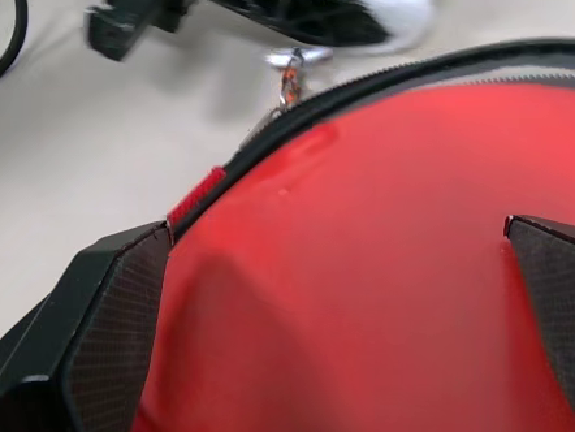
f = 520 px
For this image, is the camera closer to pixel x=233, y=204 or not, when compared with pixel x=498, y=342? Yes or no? no
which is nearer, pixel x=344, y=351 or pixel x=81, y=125 pixel x=344, y=351
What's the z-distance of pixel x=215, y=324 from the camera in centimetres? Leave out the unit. 10.1
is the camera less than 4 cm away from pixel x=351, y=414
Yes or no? no
